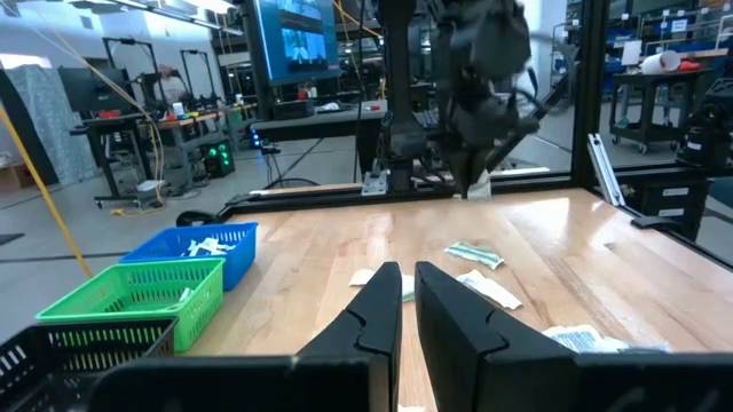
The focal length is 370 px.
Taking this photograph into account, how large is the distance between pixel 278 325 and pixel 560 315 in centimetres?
29.3

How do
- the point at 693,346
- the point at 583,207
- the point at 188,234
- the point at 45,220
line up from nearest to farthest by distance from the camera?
the point at 693,346
the point at 188,234
the point at 583,207
the point at 45,220

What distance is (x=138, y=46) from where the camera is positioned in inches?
166.72

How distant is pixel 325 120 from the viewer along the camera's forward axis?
1153 millimetres

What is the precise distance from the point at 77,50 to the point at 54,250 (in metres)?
2.48

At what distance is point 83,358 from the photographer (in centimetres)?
34.9

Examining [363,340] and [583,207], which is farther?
[583,207]

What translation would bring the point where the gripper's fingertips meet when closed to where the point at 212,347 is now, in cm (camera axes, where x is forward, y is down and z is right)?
(26.6, 12.1, -17.0)

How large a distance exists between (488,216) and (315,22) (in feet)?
3.65

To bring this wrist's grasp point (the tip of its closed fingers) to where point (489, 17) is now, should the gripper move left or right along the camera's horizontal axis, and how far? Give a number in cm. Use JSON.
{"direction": "right", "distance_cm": 10.4}

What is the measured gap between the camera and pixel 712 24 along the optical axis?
3224 mm

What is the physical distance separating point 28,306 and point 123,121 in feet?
7.75

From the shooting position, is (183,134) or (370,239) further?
(183,134)

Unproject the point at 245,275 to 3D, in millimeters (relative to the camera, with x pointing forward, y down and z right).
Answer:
(521, 92, -175)

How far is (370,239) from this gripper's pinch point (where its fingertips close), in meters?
0.49

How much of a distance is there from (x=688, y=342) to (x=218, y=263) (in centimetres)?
47.3

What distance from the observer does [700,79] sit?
318.0 cm

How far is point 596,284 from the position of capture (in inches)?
16.31

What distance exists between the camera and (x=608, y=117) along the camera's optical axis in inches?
150.91

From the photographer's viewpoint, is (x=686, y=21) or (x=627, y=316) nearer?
(x=627, y=316)

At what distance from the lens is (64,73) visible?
3.70m

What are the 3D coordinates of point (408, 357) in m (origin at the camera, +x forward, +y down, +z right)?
(0.338, 0.135, 0.035)

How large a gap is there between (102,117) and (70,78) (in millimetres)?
443

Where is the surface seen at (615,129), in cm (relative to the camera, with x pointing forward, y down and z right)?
(381.9, -83.1, 255.6)

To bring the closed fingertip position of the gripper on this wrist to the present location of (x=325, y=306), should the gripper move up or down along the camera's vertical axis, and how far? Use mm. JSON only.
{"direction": "down", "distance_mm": 92}

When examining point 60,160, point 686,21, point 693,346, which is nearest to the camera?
point 693,346

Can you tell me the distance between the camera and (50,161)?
13.985ft
